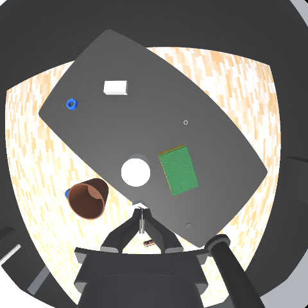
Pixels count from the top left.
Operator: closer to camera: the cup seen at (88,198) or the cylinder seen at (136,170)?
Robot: the cylinder
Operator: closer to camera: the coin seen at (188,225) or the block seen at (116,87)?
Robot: the block
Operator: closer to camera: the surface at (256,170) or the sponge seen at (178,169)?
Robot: the sponge seen at (178,169)
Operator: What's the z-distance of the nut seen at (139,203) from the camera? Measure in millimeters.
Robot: about 317 mm
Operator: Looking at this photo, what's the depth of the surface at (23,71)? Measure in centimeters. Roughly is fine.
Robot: about 88 cm
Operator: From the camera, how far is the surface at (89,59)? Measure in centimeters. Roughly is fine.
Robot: about 29 cm
